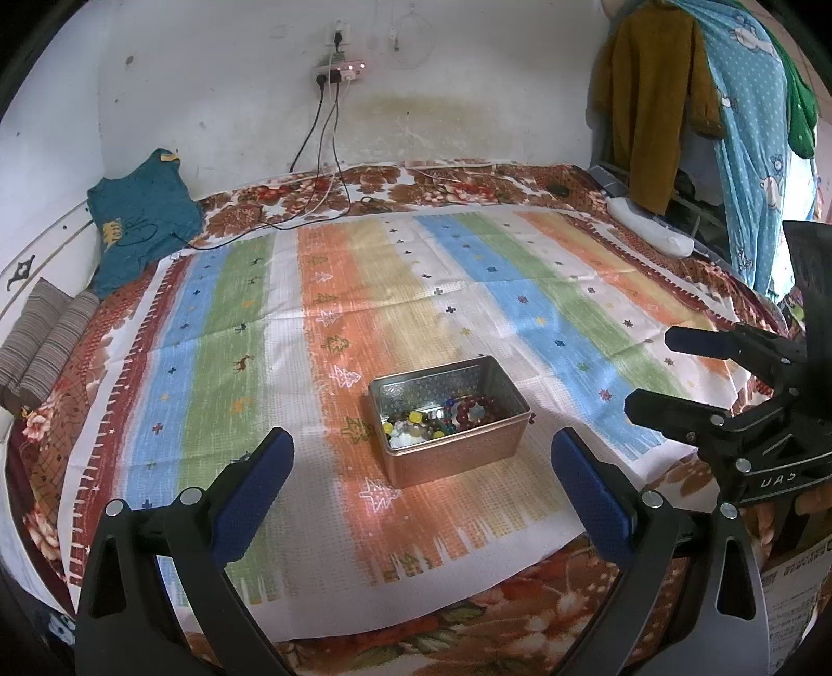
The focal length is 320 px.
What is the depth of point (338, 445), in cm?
31.7
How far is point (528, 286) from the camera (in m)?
0.589
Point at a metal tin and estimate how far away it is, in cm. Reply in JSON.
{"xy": [458, 458], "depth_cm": 28.5}
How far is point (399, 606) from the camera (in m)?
0.189
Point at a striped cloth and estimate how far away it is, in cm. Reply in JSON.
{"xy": [234, 375], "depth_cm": 38.4}
